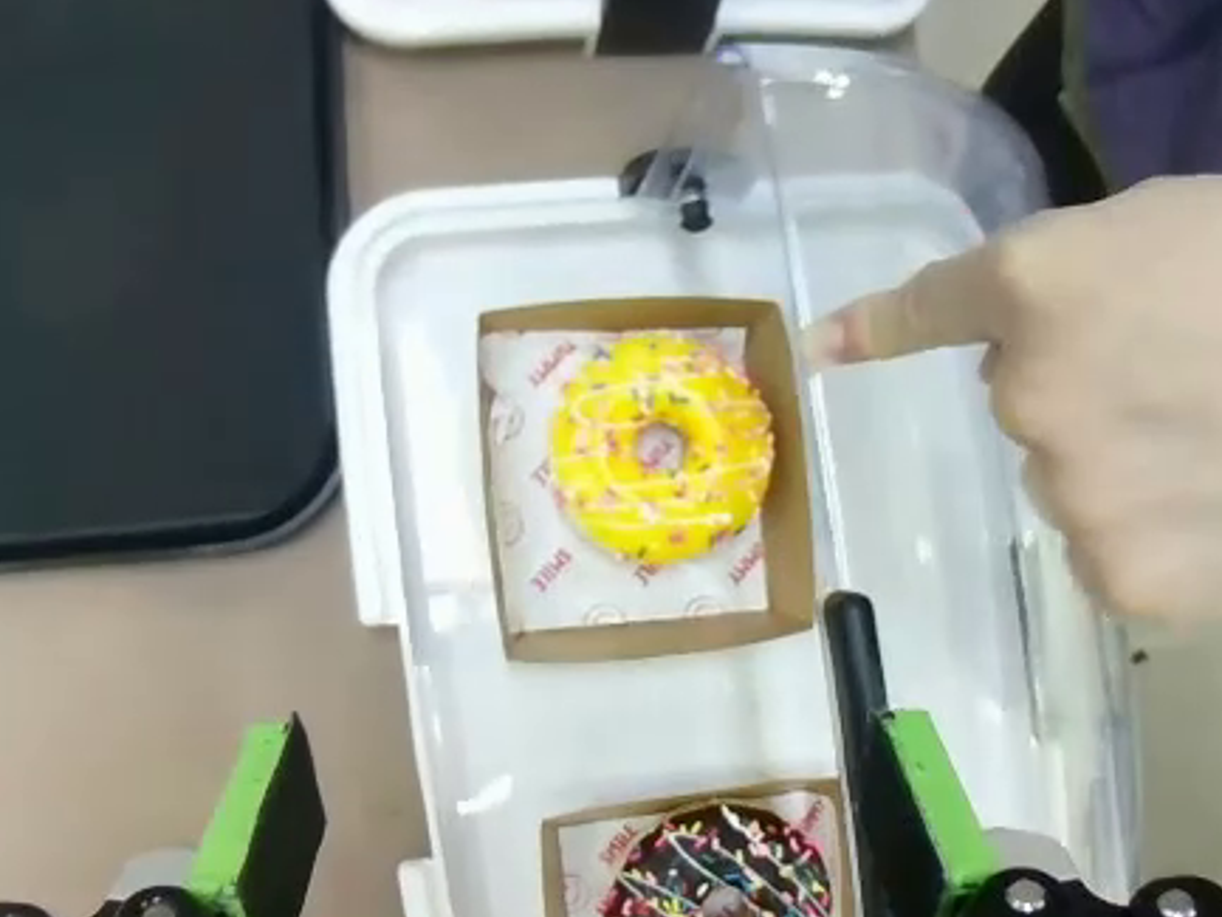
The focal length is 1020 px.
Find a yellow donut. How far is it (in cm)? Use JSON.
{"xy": [650, 514], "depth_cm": 40.3}
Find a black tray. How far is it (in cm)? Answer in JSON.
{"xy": [94, 210], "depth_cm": 41.7}
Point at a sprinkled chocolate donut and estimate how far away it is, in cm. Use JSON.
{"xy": [715, 909], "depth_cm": 38.4}
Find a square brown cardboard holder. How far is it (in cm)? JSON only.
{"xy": [788, 608], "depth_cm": 42.5}
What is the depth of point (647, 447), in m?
0.41
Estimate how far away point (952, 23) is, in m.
1.53
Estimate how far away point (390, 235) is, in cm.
41.9
